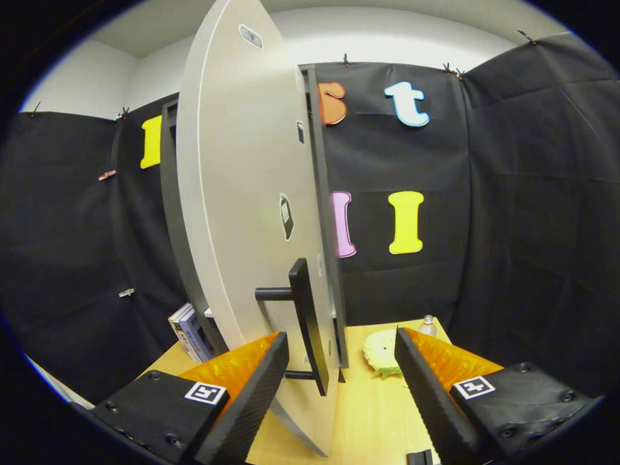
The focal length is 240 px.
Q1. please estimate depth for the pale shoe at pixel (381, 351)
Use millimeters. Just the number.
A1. 577

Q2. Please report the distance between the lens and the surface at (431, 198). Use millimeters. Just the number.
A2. 843

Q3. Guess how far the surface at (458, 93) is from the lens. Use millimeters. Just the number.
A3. 713

